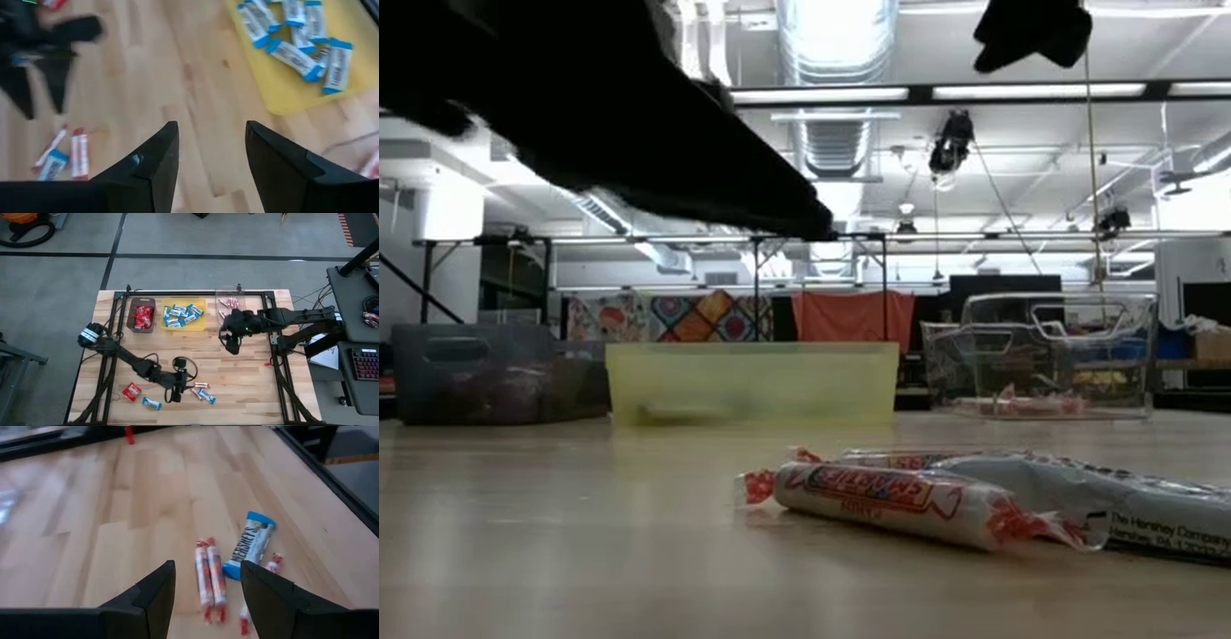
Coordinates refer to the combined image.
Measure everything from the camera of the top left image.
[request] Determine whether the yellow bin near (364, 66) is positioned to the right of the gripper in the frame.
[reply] yep
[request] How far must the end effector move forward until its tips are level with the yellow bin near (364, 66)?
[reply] 0.276 metres
